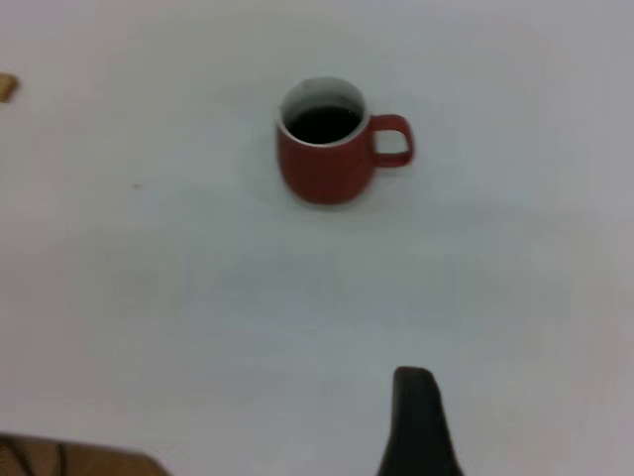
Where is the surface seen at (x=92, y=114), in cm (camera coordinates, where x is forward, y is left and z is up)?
(62.4, 22.5, 13.2)

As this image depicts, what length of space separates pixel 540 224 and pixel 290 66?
0.993 ft

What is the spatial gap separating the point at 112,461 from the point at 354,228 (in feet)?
0.901

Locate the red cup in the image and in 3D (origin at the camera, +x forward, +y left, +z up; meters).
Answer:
(327, 154), at (0.497, -0.013, 0.073)

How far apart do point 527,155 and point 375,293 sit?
0.677 feet

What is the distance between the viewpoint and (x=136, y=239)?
1.812 ft

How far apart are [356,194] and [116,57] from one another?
317mm

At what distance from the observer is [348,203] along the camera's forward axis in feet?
1.838

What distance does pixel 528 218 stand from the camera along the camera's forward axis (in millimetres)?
546

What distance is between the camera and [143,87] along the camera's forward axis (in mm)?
639

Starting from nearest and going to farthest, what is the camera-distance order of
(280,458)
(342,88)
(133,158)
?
(280,458), (342,88), (133,158)

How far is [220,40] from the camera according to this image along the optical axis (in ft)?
2.194

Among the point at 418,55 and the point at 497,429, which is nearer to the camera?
the point at 497,429

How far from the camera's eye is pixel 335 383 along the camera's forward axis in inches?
18.94

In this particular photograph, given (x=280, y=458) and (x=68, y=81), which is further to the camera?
(x=68, y=81)

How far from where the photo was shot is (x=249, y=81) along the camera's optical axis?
25.12 inches

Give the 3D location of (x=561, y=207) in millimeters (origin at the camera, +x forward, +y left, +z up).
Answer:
(549, -226, 32)

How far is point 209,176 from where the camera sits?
582 mm
